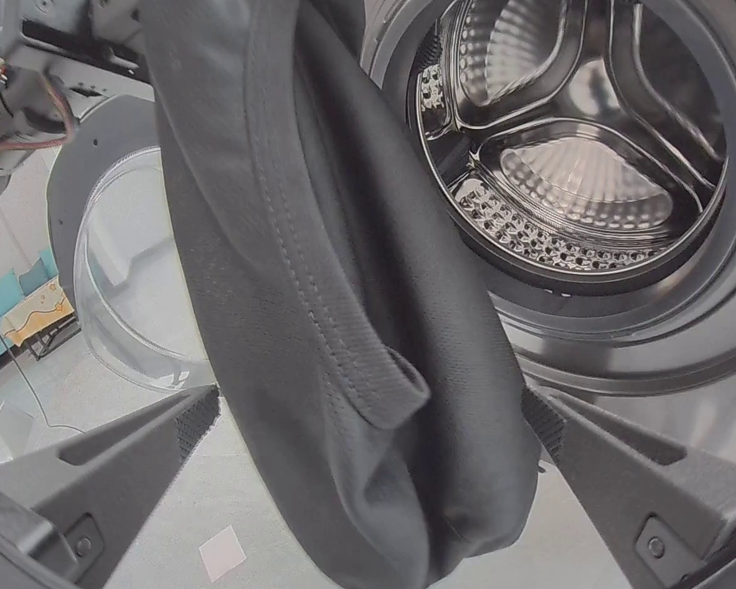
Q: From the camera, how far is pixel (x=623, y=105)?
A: 30.6 cm
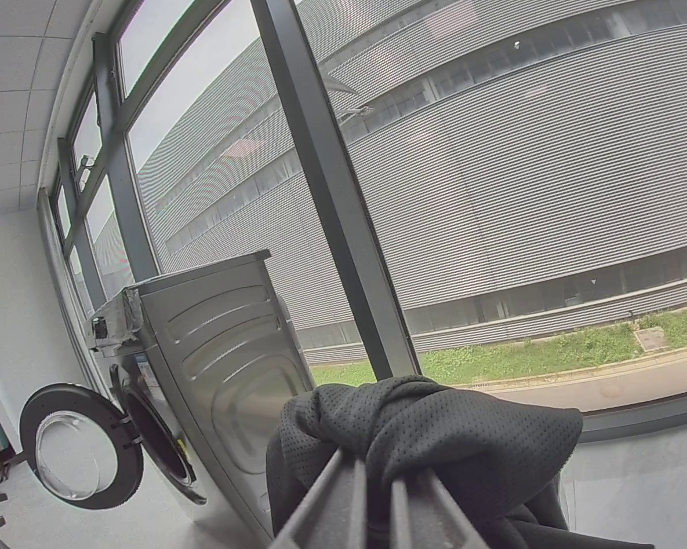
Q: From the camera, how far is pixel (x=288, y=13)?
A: 83.7 cm
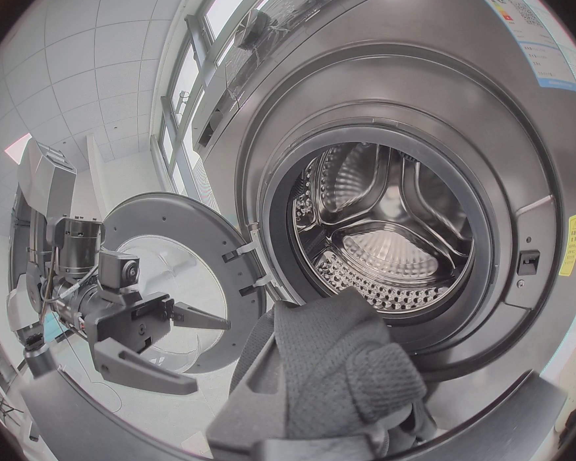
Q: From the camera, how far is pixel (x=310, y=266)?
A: 36.5 cm
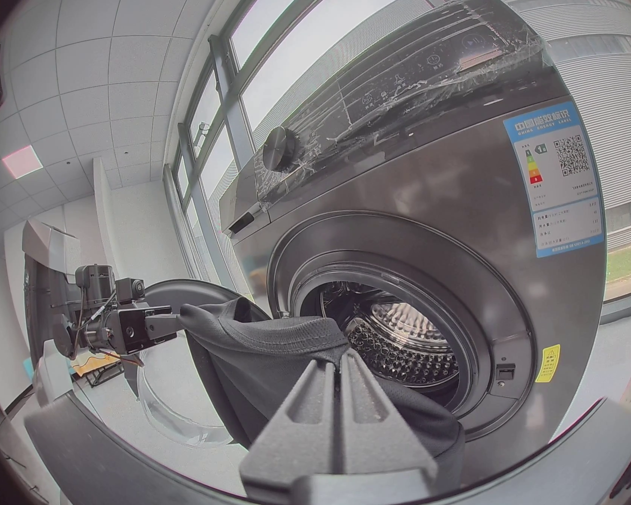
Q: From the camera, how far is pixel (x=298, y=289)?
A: 32.8 cm
